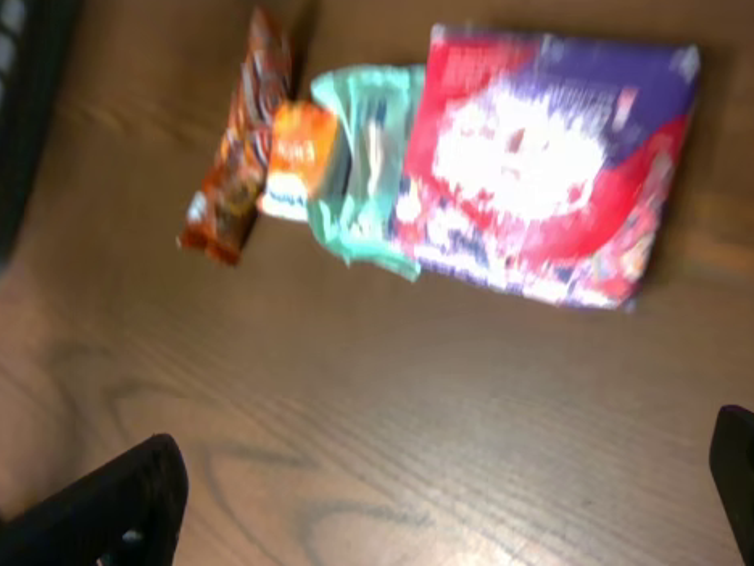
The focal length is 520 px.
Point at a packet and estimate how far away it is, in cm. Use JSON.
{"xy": [219, 213], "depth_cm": 35.4}
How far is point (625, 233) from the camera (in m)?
0.227
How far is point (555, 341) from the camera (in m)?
0.287
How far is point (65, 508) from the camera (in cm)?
6.7
